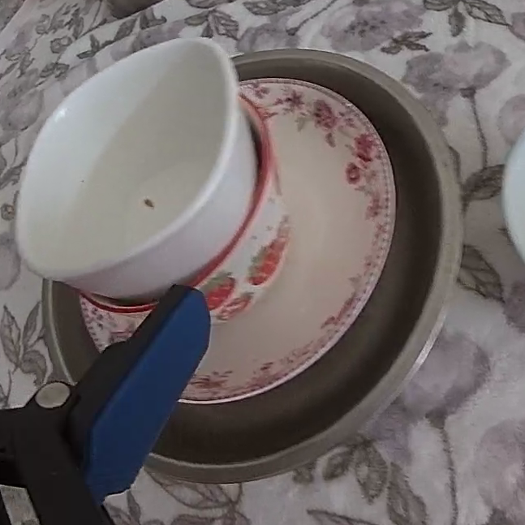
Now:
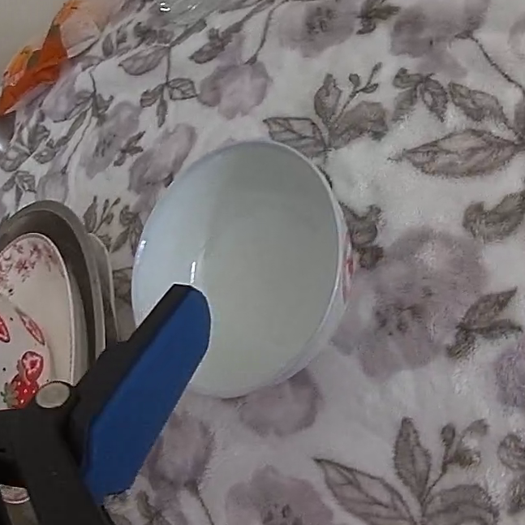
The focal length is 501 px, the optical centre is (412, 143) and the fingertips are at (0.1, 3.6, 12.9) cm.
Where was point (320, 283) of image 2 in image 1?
out of view
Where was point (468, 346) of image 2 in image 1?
out of view
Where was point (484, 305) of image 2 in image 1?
out of view
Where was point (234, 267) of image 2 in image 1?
out of view
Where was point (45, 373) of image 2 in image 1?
[288, 248]
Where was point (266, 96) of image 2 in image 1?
out of view
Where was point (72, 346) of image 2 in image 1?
[386, 228]
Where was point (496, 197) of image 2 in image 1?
out of view
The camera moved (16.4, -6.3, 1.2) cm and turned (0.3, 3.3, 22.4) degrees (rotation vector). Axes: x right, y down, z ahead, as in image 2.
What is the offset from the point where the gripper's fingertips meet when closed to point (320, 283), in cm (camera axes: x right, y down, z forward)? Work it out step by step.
Match in image 1: out of view, so can't triangulate
Depth ≈ 20.7 cm
Right of the camera ≈ -3.9 cm
Down from the camera ≈ 6.0 cm
From the fingertips = (right, down, depth) - fingertips = (-3.9, 6.0, 20.7) - (0.1, 3.6, 12.9) = (-4.0, 2.4, 7.8) cm
Would the fingertips close on that exact spot? no
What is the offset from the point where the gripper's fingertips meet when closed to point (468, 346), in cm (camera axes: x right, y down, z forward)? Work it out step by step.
Match in image 1: out of view, so can't triangulate
Depth ≈ 19.5 cm
Right of the camera ≈ 2.3 cm
Down from the camera ≈ 8.4 cm
From the fingertips = (right, down, depth) - fingertips = (2.3, 8.4, 19.5) - (0.1, 3.6, 12.9) = (2.2, 4.8, 6.6) cm
Would the fingertips close on that exact spot? no
